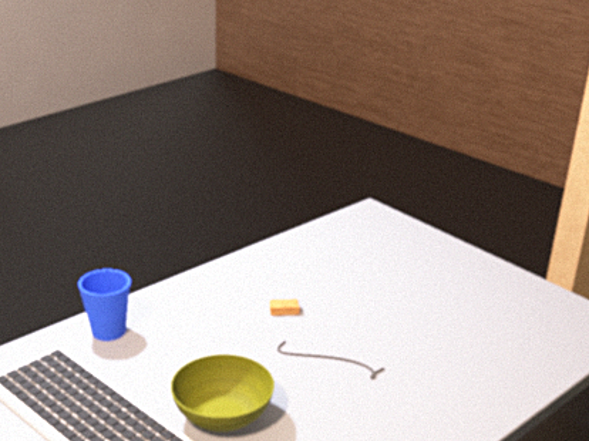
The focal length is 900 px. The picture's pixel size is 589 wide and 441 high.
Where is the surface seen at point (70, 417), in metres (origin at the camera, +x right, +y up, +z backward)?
(-0.313, -0.276, -1.252)

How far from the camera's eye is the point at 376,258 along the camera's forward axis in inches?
67.80

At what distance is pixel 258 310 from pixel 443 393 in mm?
362

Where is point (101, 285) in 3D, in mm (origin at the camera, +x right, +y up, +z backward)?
(-314, -106, -1468)

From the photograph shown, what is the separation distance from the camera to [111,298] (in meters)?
1.401

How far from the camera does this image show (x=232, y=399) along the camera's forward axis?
1.318 m

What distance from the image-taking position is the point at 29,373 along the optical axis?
4.391 ft

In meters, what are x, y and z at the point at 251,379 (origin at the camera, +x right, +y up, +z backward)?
(-0.064, -0.236, -1.322)

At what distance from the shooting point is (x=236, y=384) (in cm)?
132.9

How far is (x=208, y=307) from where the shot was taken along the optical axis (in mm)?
1546

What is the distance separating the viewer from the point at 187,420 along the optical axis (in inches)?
50.37

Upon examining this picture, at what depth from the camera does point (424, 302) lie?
1586 mm

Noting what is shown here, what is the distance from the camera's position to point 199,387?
1.318 m
